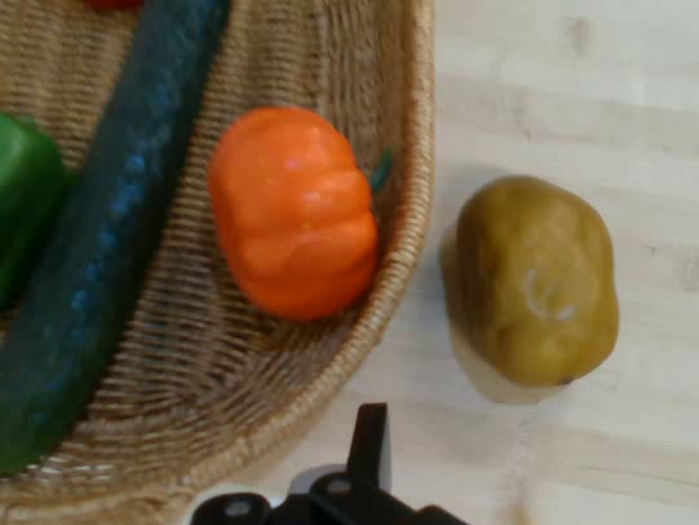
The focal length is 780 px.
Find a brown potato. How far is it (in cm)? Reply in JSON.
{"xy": [534, 281], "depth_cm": 30.7}
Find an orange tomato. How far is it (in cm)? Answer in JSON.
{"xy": [292, 211], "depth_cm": 27.6}
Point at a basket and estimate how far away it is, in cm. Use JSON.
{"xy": [388, 259], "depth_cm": 28.3}
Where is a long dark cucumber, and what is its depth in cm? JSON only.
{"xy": [102, 224], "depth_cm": 30.5}
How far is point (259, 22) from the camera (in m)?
0.394
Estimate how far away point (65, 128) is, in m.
0.366
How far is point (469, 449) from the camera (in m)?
0.339
